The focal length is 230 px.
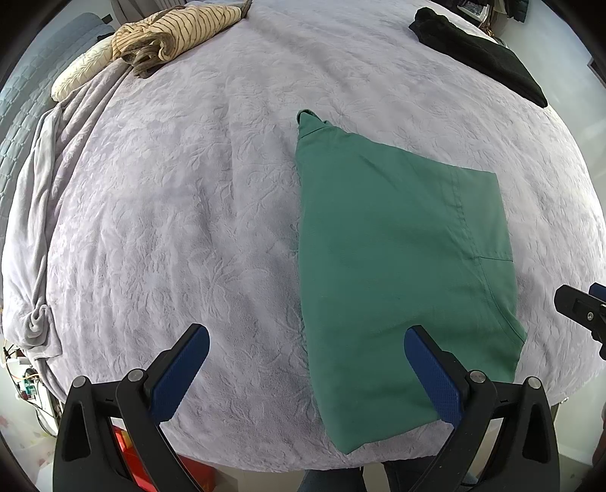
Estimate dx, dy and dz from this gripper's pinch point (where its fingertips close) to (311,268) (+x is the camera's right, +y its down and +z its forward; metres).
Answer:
(0.009, -0.024, 0.079)

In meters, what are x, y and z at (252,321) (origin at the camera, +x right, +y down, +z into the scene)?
(-0.052, 0.068, 0.233)

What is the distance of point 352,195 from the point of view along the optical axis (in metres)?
0.216

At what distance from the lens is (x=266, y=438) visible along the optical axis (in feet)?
0.644

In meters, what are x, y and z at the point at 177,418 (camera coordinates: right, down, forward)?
(-0.153, 0.198, 0.201)

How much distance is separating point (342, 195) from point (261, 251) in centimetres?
10.7

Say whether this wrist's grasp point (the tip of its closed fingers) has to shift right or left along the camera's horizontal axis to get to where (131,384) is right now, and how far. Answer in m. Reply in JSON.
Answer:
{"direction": "left", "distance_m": 0.059}

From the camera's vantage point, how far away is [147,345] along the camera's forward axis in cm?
23.3

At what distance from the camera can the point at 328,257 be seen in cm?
20.6

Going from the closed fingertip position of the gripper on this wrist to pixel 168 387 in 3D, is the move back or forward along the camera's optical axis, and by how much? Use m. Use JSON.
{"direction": "back", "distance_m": 0.066}

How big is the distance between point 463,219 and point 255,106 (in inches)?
13.80

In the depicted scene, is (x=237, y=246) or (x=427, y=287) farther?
(x=237, y=246)

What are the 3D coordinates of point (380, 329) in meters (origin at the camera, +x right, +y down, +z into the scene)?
(0.065, 0.061, 0.180)

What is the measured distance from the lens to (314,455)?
0.622ft

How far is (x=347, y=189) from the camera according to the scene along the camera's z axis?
0.218 meters

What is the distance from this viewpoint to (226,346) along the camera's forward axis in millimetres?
227

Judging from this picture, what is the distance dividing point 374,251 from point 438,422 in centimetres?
20.5

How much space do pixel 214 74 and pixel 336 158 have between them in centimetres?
43.0

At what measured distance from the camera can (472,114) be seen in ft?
0.948

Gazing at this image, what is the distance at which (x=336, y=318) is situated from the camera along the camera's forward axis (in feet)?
0.618

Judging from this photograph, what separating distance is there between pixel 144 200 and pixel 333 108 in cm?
32.8

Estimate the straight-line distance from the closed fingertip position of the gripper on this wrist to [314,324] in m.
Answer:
0.068

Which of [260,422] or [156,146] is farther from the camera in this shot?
[156,146]

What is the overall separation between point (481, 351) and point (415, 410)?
9.1 centimetres
